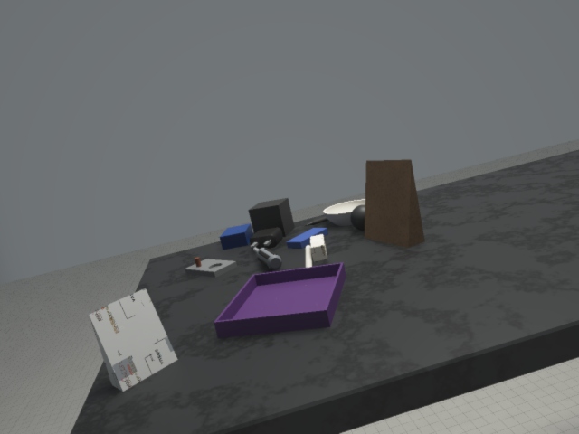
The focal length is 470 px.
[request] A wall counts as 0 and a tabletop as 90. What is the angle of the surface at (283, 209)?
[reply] 0 deg
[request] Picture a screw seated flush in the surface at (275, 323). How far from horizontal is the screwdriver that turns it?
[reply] 0 deg
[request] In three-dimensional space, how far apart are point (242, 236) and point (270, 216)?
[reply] 2 inches
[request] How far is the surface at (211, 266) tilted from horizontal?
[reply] 3 deg
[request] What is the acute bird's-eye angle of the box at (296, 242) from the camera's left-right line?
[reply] 49 deg
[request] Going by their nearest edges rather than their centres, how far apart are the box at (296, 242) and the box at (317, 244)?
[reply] 1 inch
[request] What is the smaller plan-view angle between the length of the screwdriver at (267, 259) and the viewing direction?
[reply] 18 deg
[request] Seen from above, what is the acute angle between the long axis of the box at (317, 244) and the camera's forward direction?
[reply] 5 deg
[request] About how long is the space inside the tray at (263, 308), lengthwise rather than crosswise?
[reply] 5 inches
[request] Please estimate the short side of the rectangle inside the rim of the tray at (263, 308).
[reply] 4 inches
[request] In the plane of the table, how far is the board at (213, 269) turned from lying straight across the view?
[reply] 43 deg
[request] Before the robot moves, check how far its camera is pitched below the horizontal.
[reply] 11 deg
